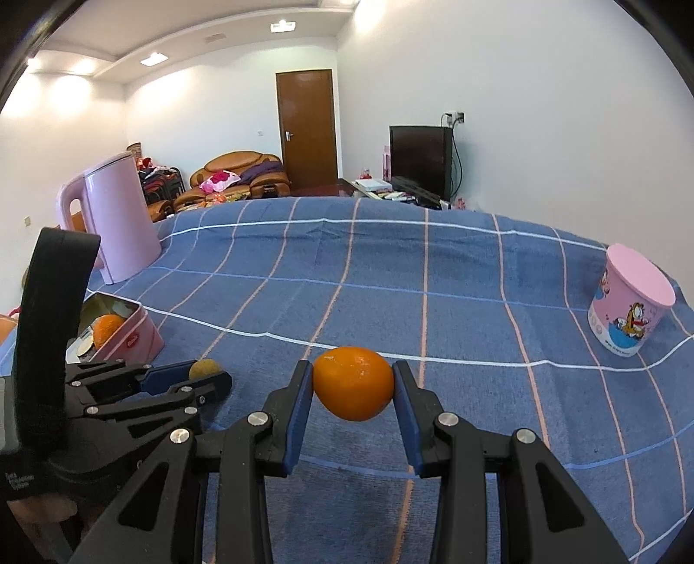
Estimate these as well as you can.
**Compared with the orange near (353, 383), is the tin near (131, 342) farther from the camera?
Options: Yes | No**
Yes

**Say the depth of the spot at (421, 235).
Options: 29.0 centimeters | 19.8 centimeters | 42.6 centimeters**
29.0 centimeters

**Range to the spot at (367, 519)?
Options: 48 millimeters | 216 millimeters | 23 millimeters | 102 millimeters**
102 millimeters

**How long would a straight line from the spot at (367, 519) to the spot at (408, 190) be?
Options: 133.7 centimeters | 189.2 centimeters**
189.2 centimeters

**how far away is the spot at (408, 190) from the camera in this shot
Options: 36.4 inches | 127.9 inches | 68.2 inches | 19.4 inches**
68.2 inches

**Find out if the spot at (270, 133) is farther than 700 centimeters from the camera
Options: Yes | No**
No

